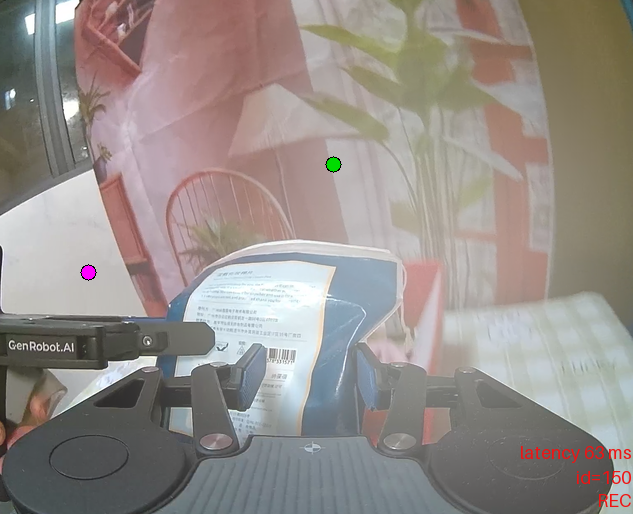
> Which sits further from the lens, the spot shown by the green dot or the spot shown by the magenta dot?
The spot shown by the magenta dot, by depth.
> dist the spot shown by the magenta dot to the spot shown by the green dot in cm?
My estimate is 106.0 cm.
